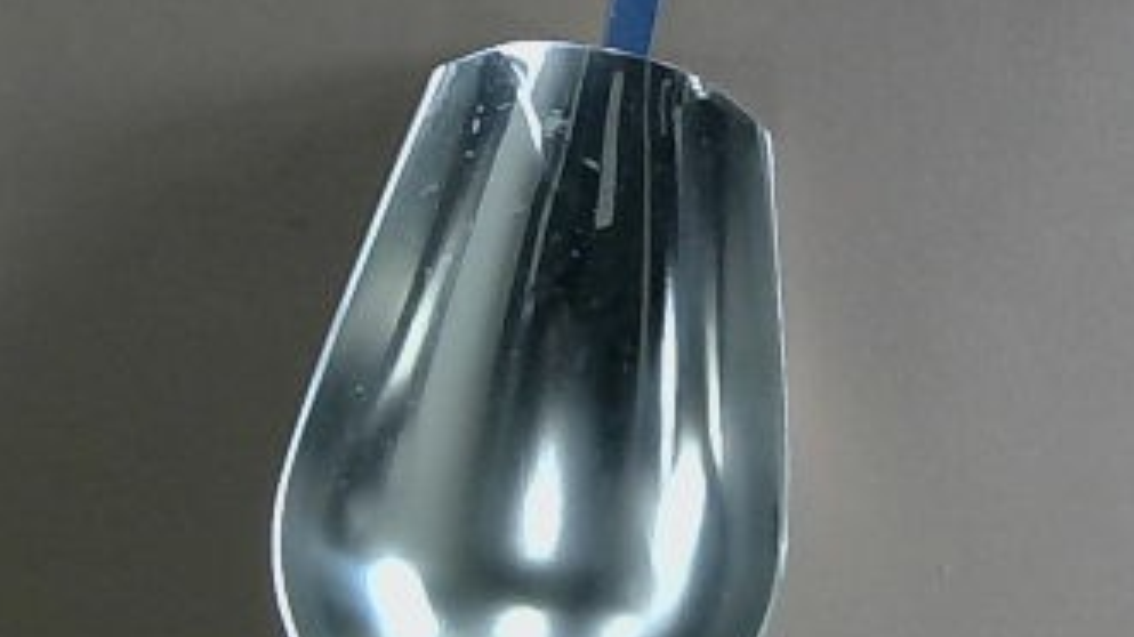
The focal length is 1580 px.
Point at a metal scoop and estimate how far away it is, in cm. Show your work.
Pixel: (529, 518)
Endpoints: (275, 549), (782, 549)
Size in the image = 782 - 275 = 507 px
Real size ~ 9.9 cm
Distance from the camera = focal length * real size / size in the image = 1580 * 9.9 / 507 = 30.9 cm
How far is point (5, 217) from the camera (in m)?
0.341
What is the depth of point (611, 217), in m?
0.326
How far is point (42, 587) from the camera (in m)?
0.344
